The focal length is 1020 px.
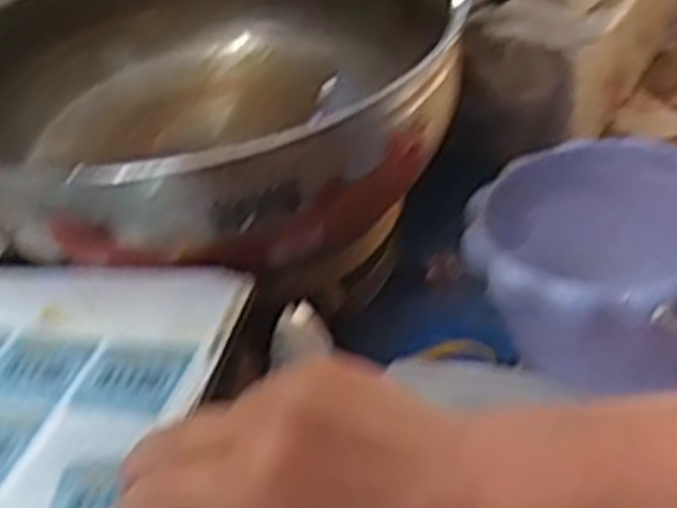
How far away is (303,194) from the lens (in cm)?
52.3

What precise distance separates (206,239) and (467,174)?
0.329 m

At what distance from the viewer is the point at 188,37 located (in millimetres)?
733

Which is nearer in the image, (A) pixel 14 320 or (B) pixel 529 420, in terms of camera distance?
(B) pixel 529 420

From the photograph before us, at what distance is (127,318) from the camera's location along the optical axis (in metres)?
0.505

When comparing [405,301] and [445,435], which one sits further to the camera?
[405,301]

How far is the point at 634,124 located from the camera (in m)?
0.860

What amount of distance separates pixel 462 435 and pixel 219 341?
0.486 feet

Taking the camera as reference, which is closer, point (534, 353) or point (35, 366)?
point (35, 366)

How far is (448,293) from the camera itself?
2.308 feet

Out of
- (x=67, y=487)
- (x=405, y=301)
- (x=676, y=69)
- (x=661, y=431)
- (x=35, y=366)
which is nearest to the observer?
(x=661, y=431)

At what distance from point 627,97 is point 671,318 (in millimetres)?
407

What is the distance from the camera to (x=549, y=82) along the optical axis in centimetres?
70.1

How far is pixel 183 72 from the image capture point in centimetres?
62.6

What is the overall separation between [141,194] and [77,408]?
4.44 inches

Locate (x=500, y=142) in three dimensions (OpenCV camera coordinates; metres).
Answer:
(0.122, -0.084, 0.768)

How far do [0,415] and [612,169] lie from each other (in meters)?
0.362

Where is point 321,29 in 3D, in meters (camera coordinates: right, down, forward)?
(-0.011, -0.155, 0.712)

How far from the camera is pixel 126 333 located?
499 mm

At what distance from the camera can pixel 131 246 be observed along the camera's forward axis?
0.526 meters

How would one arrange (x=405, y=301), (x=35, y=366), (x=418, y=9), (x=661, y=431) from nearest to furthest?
(x=661, y=431)
(x=35, y=366)
(x=418, y=9)
(x=405, y=301)

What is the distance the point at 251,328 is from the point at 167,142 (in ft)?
0.521

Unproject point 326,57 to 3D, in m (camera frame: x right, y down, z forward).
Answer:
(-0.008, -0.135, 0.708)
